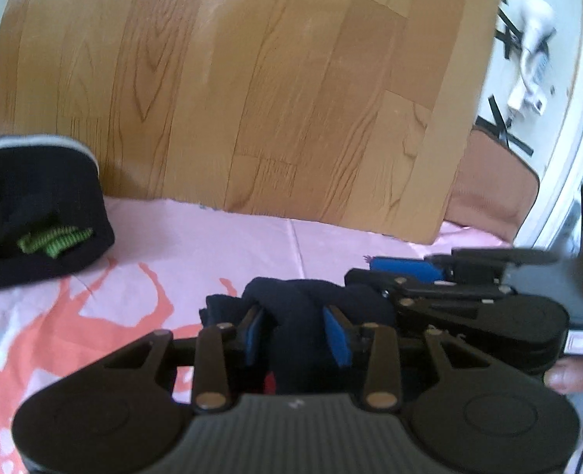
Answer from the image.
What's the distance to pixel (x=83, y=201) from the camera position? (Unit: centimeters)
Depth: 18.9cm.
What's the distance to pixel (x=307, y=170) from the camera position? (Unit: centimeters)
Depth: 38.3cm.
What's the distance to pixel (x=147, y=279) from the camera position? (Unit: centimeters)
Depth: 21.6cm.
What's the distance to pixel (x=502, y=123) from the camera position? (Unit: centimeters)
Depth: 39.8cm.
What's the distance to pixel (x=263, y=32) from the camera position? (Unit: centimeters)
Depth: 27.5cm.
